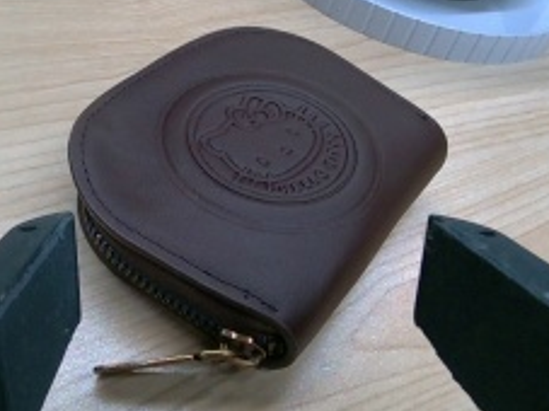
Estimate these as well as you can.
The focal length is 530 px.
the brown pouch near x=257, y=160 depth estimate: 14.6 cm
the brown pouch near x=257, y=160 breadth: 8.6 cm
